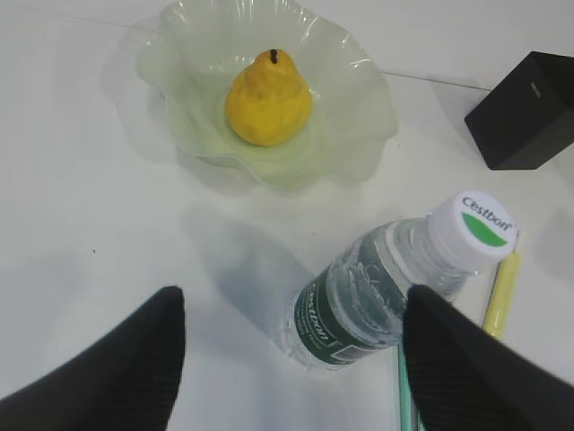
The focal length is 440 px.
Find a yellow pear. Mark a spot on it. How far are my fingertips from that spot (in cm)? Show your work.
Where the fingertips would meet: at (295, 317), depth ≈ 12.0 cm
Yellow pear: at (270, 101), depth ≈ 34.7 cm
Ahead = object depth - fingertip depth = 34.7 - 12.0 = 22.7 cm
Right of the fingertips ≈ -1.6 cm
Down from the fingertips ≈ -11.0 cm
Straight-line distance = √(ahead² + right² + down²) = √(22.7² + (-1.6)² + (-11.0)²) = 25.3 cm
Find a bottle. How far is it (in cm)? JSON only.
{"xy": [345, 316], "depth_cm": 23.9}
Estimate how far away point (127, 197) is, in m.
0.332
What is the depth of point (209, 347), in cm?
29.7
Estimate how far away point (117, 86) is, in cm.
38.0
